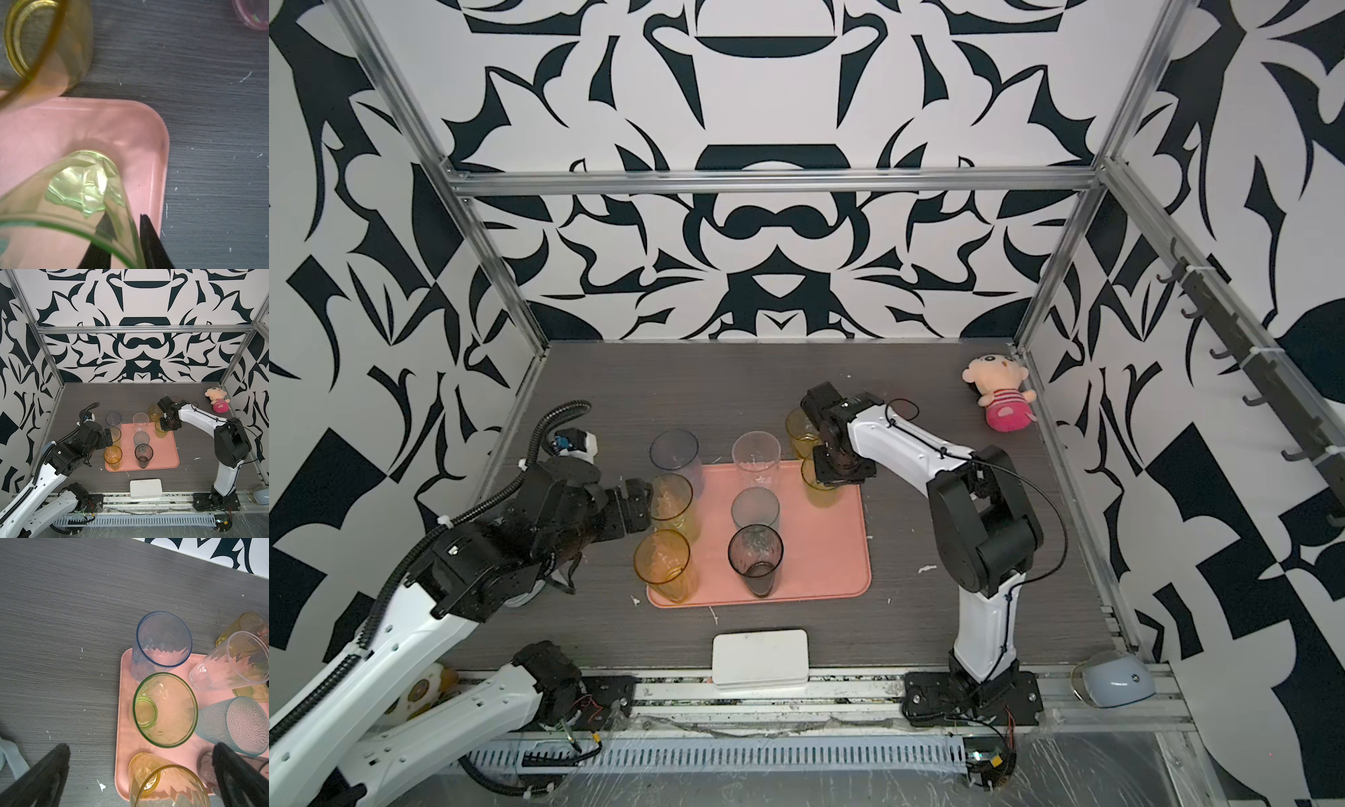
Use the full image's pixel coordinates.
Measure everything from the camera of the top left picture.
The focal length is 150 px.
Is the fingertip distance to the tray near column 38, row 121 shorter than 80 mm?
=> no
